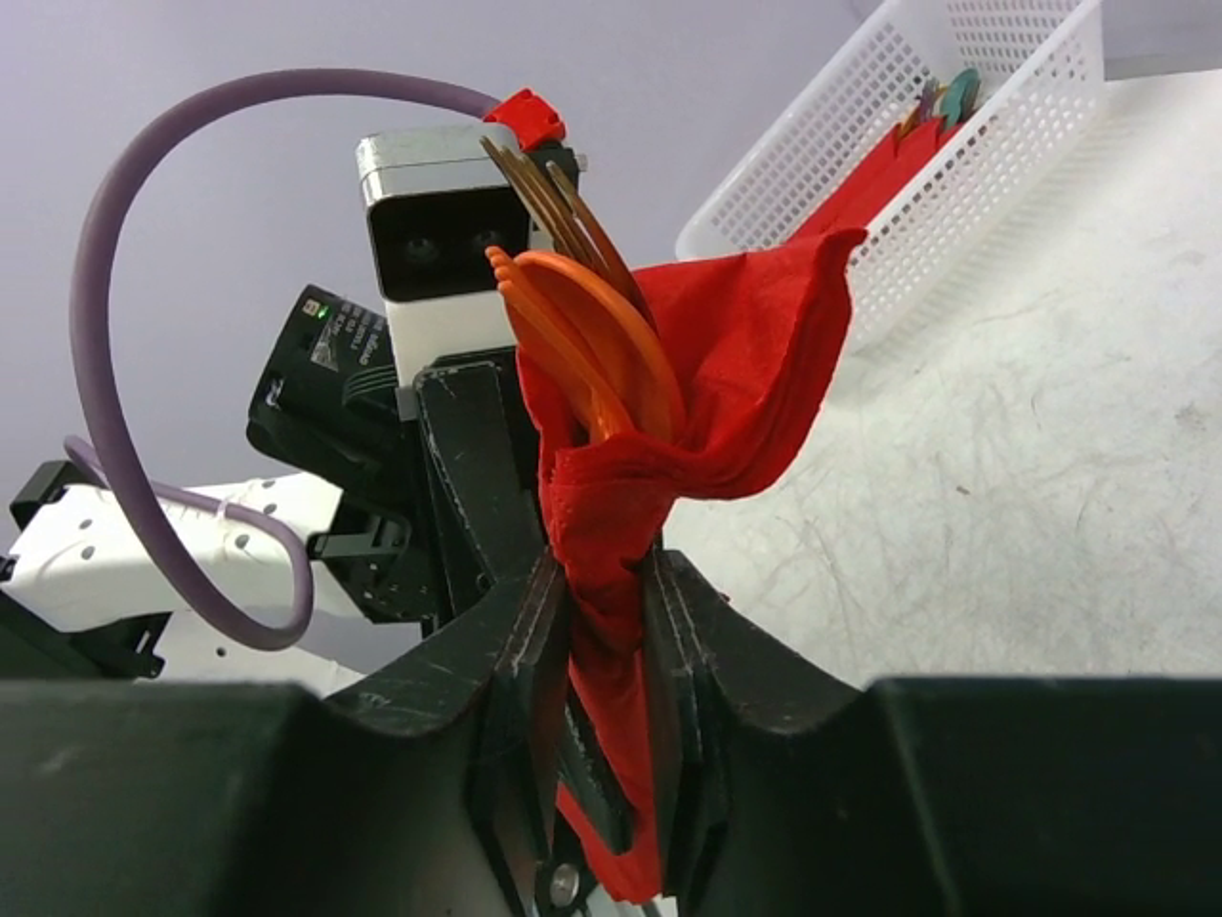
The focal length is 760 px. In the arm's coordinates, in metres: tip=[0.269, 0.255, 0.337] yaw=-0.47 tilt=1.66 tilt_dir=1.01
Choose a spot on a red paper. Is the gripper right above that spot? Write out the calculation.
Red paper: at (753, 325)
Going straight down, the gripper lands: below the picture
Offset right in the picture ≈ 0.054 m
Offset up in the picture ≈ 0.002 m
Picture right, in the arm's axes = (cos(yaw), sin(yaw)) = (cos(-0.47), sin(-0.47)) = (0.892, -0.453)
Picture up, in the arm's axes = (-sin(yaw), cos(yaw)) = (0.453, 0.892)
Move = offset right · picture right + offset up · picture up = 0.054 · (0.892, -0.453) + 0.002 · (0.453, 0.892) = (0.049, -0.023) m
New position = tip + move = (0.269, 0.255) + (0.049, -0.023) = (0.318, 0.232) m
Distance to move = √(0.049² + (-0.023)²) = 0.054 m
Lined up (within 0.02 m)? 0.054 ≥ 0.02, so no
